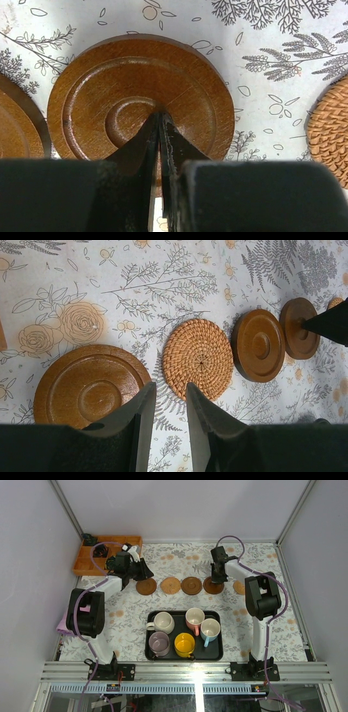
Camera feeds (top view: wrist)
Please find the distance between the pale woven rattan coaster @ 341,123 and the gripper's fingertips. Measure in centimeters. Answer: ~11.0cm
